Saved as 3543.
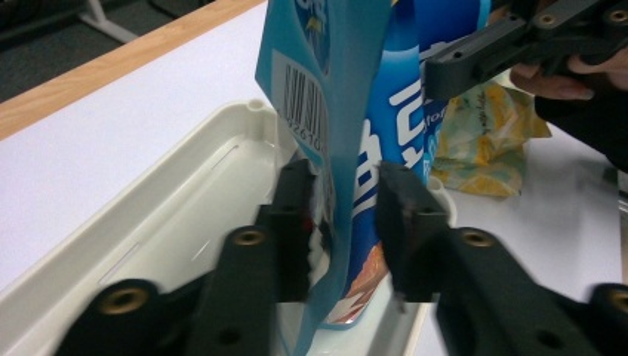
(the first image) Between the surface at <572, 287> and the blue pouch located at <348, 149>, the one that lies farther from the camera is the surface at <572, 287>.
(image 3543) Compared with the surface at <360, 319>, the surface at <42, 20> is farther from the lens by 52 inches.
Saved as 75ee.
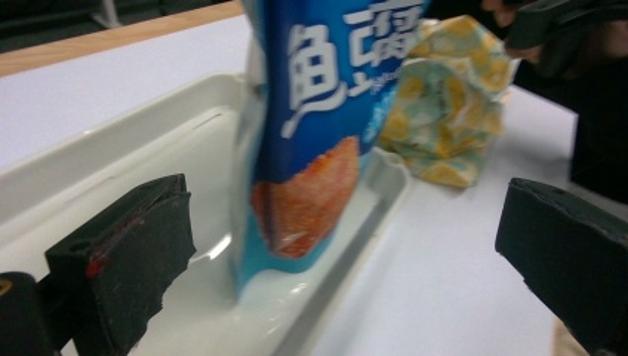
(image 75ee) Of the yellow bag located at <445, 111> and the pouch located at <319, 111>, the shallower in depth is the pouch.
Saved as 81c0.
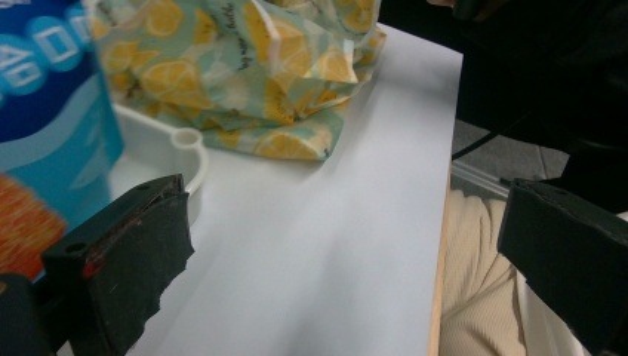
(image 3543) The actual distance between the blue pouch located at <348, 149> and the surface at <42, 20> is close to 83 inches.
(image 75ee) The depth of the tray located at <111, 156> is 10 inches.
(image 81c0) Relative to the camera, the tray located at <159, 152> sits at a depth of 7 inches.
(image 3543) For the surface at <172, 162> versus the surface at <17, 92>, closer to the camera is the surface at <172, 162>.
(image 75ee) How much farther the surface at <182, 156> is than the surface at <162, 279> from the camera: 8 inches.
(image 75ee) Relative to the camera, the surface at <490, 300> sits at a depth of 9 inches.
